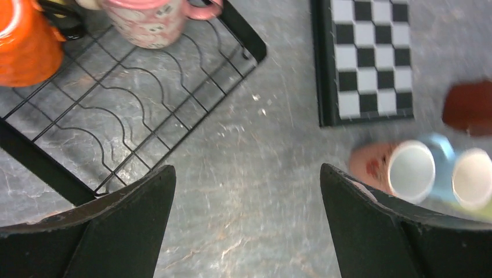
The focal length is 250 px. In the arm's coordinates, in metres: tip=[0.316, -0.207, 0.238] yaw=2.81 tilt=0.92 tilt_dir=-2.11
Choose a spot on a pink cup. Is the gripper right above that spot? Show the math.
Pink cup: pixel (149, 20)
Going straight down, the gripper lands at: (206, 153)
Offset right in the image ~ -0.067 m
Offset up in the image ~ 0.133 m
Image right, in the arm's axes = (cos(yaw), sin(yaw)) = (cos(2.81), sin(2.81)) = (-0.946, 0.326)
Image up, in the arm's axes = (-sin(yaw), cos(yaw)) = (-0.326, -0.946)
Move = offset right * image right + offset up * image up = -0.067 * (-0.946, 0.326) + 0.133 * (-0.326, -0.946) = (0.020, -0.148) m
Target = tip + move = (0.316, -0.207) + (0.020, -0.148) = (0.336, -0.355) m
Length of the move = sqrt(0.020**2 + (-0.148)**2) = 0.149 m
Lined up (within 0.02 m)? 0.149 >= 0.02, so no
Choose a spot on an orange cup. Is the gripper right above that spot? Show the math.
Orange cup: pixel (31, 50)
Going straight down, the gripper lands at: (206, 153)
Offset right in the image ~ -0.177 m
Offset up in the image ~ 0.106 m
Image right, in the arm's axes = (cos(yaw), sin(yaw)) = (cos(2.81), sin(2.81)) = (-0.946, 0.326)
Image up, in the arm's axes = (-sin(yaw), cos(yaw)) = (-0.326, -0.946)
Move = offset right * image right + offset up * image up = -0.177 * (-0.946, 0.326) + 0.106 * (-0.326, -0.946) = (0.133, -0.158) m
Target = tip + move = (0.316, -0.207) + (0.133, -0.158) = (0.449, -0.365) m
Length of the move = sqrt(0.133**2 + (-0.158)**2) = 0.207 m
Lined up (within 0.02 m)? 0.207 >= 0.02, so no
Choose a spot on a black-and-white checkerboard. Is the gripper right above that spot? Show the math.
Black-and-white checkerboard: pixel (371, 22)
Going straight down, the gripper lands at: (206, 153)
Offset right in the image ~ 0.250 m
Offset up in the image ~ 0.202 m
Image right, in the arm's axes = (cos(yaw), sin(yaw)) = (cos(2.81), sin(2.81)) = (-0.946, 0.326)
Image up, in the arm's axes = (-sin(yaw), cos(yaw)) = (-0.326, -0.946)
Move = offset right * image right + offset up * image up = 0.250 * (-0.946, 0.326) + 0.202 * (-0.326, -0.946) = (-0.302, -0.110) m
Target = tip + move = (0.316, -0.207) + (-0.302, -0.110) = (0.014, -0.317) m
Length of the move = sqrt((-0.302)**2 + (-0.110)**2) = 0.321 m
Lined up (within 0.02 m)? 0.321 >= 0.02, so no
